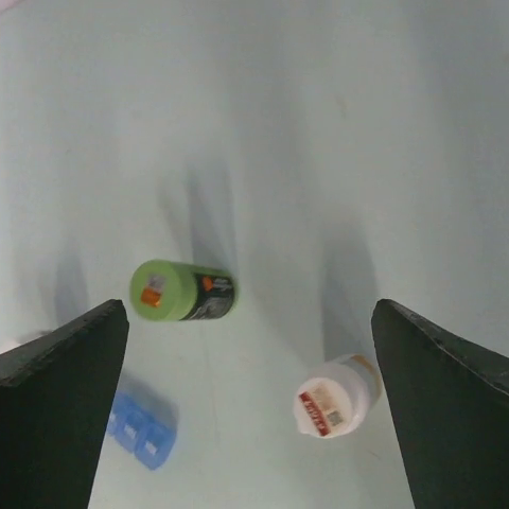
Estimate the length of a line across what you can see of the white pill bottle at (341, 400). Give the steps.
Real size: about 4.8 cm
Edges: (308, 376), (364, 418)
Apparent size = sqrt((364 - 308)^2 + (418 - 376)^2) = 70 px
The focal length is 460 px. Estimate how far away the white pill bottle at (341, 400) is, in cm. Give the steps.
Distance from the camera = focal length * real size / apparent size = 460 * 4.8 / 70 = 31.5 cm
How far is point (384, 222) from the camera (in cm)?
39.9
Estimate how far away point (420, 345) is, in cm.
10.8
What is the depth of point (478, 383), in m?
0.081
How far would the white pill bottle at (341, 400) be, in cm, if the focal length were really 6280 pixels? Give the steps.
Distance from the camera = focal length * real size / apparent size = 6280 * 4.8 / 70 = 430.6 cm
